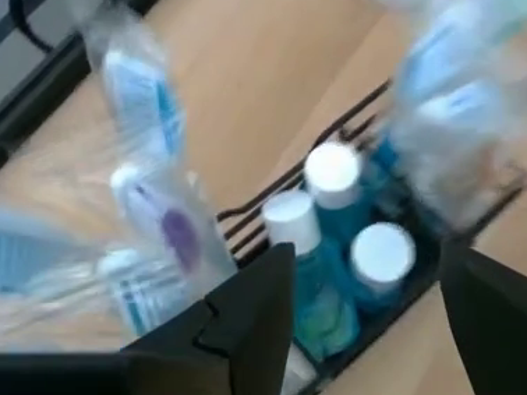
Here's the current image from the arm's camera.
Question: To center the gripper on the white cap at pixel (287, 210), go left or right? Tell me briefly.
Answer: Left, I think.

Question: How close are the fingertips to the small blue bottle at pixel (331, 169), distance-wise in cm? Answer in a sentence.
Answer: It measures 7.7cm.

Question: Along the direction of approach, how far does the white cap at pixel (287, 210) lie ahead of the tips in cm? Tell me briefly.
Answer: Estimated 7.7cm.

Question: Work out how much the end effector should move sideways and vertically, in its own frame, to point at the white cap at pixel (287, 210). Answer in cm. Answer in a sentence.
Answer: The gripper should go 2.6cm to the left and 2.2cm down.

